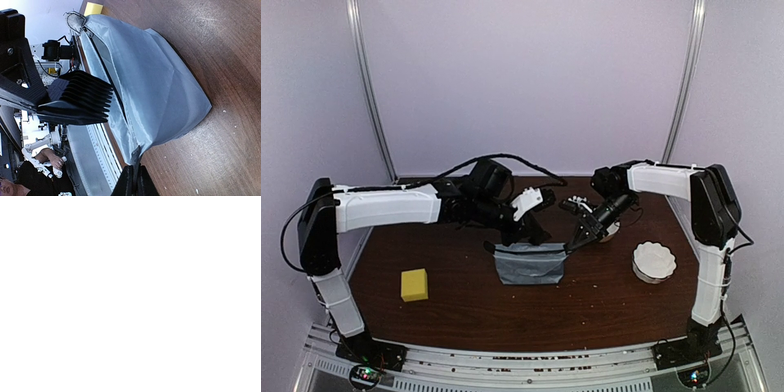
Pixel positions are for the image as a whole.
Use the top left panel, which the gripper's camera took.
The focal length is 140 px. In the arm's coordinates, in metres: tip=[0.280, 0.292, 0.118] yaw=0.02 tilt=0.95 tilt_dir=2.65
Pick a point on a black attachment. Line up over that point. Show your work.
Black attachment: pixel (79, 102)
Going straight down, the gripper lands at: (198, 137)
Error right in the picture: about -0.021 m
Error up in the picture: about 0.052 m
Picture right, in the arm's axes = (cos(yaw), sin(yaw)) = (cos(0.02), sin(0.02)) = (1.000, 0.020)
Picture up, in the arm's axes = (-sin(yaw), cos(yaw)) = (-0.020, 1.000)
Move = error right * picture right + error up * picture up = -0.021 * (1.000, 0.020) + 0.052 * (-0.020, 1.000) = (-0.022, 0.052) m
New position = tip + move = (0.280, 0.292) + (-0.022, 0.052) = (0.258, 0.344) m
Distance to move = sqrt((-0.022)^2 + 0.052^2) = 0.056 m
Already lined up (within 0.02 m)? 0.056 >= 0.02, so no
